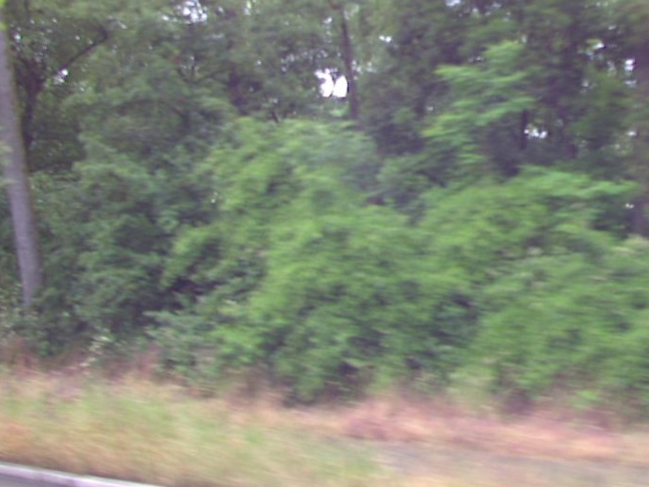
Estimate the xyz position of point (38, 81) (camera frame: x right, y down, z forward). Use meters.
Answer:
(-8.72, -4.82, 31.54)

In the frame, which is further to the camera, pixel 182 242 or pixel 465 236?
pixel 182 242

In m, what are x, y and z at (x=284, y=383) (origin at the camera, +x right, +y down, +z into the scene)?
(-0.56, 2.01, 14.77)

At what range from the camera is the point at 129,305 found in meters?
18.9

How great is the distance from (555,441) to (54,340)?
14480 mm

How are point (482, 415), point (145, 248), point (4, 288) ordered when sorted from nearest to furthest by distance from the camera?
point (482, 415) < point (145, 248) < point (4, 288)

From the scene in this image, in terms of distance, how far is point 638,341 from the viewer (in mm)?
11887

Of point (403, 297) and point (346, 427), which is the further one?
point (403, 297)

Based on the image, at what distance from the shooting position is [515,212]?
51.5 feet

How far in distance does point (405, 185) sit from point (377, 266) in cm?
454

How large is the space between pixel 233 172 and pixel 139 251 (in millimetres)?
4391

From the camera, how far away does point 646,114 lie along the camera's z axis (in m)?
18.0

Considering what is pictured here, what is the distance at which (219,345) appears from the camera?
15.0m

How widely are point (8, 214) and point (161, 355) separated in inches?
508

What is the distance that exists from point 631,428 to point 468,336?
3231mm

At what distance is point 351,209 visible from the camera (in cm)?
1521

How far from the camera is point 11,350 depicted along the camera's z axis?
21074 millimetres

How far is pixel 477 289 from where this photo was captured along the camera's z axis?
1529 centimetres

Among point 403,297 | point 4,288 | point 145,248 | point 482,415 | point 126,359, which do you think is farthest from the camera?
point 4,288

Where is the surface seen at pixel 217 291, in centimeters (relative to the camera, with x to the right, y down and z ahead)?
(-184, 82, 1773)

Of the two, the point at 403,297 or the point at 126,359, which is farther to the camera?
the point at 126,359

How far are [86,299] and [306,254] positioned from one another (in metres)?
9.64

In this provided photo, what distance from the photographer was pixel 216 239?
17.6m
